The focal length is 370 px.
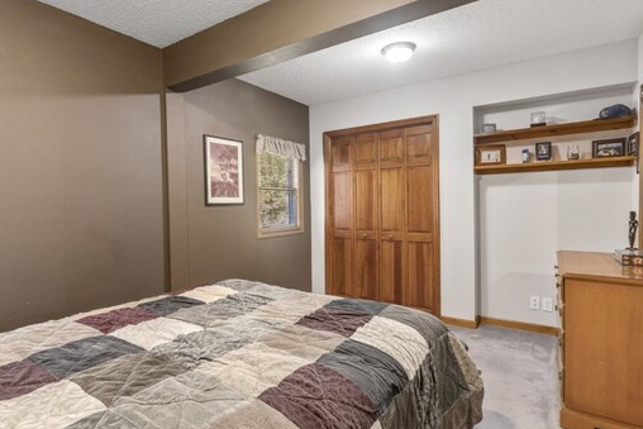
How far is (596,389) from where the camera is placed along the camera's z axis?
220 cm

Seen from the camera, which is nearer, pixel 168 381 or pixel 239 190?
pixel 168 381

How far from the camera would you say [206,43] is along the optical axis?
2725 millimetres

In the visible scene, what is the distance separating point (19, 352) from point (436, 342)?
177 centimetres

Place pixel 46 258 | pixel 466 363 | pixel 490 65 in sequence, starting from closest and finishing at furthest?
pixel 466 363 → pixel 46 258 → pixel 490 65

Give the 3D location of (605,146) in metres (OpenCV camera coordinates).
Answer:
(2.40, -0.59, 3.31)

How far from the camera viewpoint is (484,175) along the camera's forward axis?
4.00m

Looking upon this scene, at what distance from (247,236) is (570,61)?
3.39 meters

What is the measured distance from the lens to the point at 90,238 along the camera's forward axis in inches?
100.0

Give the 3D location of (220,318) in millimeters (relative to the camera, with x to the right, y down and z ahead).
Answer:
(-518, 527, 1864)

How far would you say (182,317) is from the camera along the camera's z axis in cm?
187

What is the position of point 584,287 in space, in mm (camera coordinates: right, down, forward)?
(1481, 413, 2220)

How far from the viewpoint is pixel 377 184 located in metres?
4.49

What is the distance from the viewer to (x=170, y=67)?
298cm

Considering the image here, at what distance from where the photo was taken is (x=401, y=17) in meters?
2.03

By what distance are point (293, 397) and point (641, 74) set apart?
3.60 metres

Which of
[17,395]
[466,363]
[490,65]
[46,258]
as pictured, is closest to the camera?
[17,395]

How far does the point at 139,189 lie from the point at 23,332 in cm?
147

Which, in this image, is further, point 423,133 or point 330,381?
point 423,133

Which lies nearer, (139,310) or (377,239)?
(139,310)

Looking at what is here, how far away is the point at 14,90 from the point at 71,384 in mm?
1958

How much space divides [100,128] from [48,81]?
42 centimetres

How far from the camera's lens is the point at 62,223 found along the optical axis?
2.38 m
